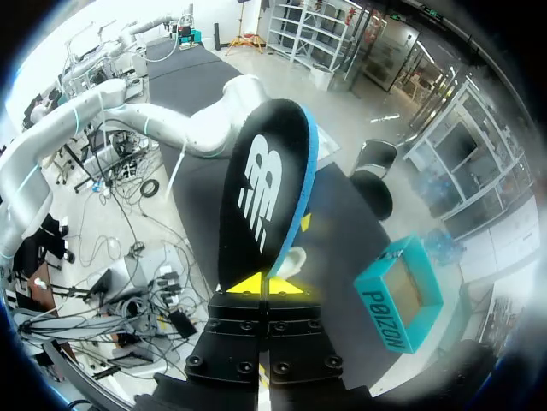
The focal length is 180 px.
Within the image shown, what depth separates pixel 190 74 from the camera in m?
1.037

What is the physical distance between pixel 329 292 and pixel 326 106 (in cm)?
273.6

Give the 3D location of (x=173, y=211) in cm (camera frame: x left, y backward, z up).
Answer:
(79.5, -137.2, -3.5)

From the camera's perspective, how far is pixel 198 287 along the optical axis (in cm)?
108.2

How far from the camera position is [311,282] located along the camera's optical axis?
558 millimetres

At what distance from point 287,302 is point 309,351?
30mm

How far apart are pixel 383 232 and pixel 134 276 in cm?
141.6

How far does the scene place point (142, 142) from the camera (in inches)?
59.49

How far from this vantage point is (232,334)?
0.215 ft

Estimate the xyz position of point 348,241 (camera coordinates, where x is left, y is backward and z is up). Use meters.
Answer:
(-0.308, -0.636, -0.131)

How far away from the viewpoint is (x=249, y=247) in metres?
0.141

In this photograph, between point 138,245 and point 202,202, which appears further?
point 138,245

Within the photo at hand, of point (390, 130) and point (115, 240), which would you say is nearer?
point (115, 240)

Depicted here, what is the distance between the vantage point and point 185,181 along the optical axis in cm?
65.1

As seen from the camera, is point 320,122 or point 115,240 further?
point 320,122

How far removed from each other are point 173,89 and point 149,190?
3.054ft

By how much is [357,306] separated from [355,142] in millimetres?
2210

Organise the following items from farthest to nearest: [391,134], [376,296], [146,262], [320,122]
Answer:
1. [391,134]
2. [320,122]
3. [146,262]
4. [376,296]

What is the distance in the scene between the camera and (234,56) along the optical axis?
3015 millimetres

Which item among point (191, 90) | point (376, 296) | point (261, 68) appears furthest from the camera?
point (261, 68)

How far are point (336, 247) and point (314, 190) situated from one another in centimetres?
24.1

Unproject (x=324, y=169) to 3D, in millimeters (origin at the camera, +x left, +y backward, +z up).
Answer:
(-252, -768, 172)

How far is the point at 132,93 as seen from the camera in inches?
74.65
